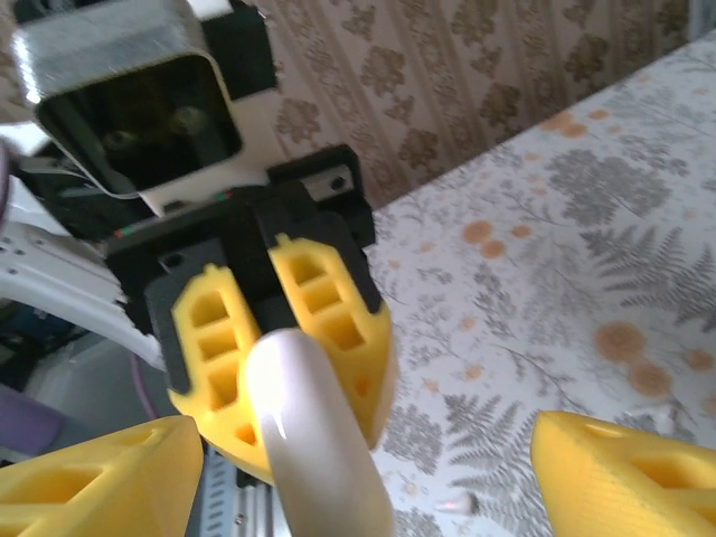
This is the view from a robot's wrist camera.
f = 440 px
What's the camera depth reading for point (394, 169)? Tell me briefly.
Somewhere near 722 mm.
Is point (346, 439) in front of point (448, 120), as seen from the camera? Reply YES or NO.
YES
Please compute the straight-line distance between point (300, 218) and point (394, 169). Tell me briefly.
Looks like 601 mm.
